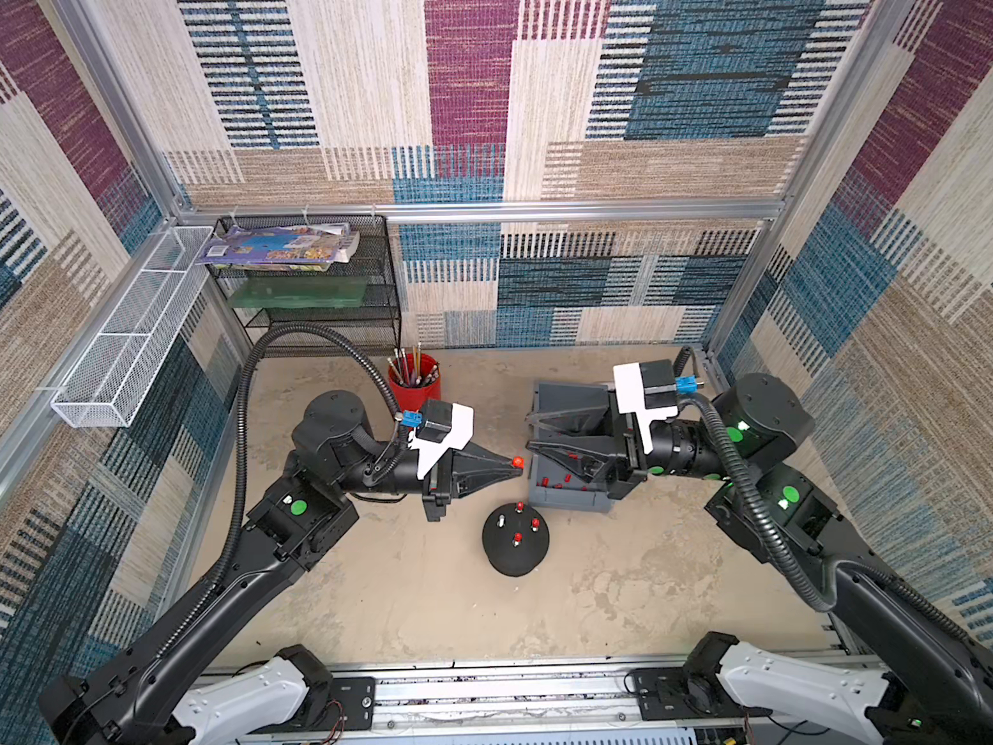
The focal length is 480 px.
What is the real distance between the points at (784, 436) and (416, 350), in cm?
72.7
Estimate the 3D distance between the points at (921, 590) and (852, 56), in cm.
83.2
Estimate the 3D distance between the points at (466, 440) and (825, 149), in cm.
89.9
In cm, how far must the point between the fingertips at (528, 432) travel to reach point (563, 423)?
4.7
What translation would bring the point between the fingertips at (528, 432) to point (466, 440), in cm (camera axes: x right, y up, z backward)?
-6.1, -0.5, 3.0
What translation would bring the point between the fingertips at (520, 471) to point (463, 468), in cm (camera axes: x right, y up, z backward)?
-6.1, 0.8, 2.9
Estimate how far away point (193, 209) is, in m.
0.937
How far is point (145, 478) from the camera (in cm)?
86.5
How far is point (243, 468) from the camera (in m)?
0.485
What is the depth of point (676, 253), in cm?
106.4
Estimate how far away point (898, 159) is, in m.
0.727
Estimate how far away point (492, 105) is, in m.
0.819
